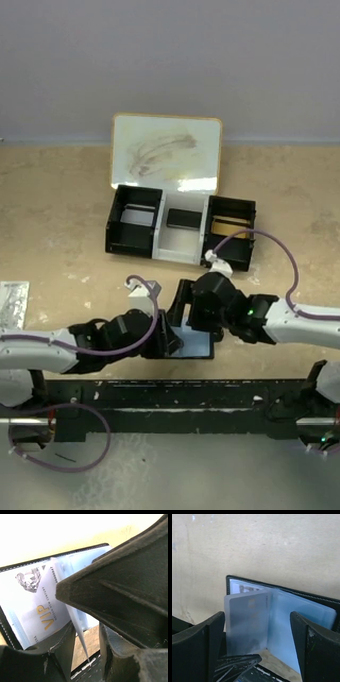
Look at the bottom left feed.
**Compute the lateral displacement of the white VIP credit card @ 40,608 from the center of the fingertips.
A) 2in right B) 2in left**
B)

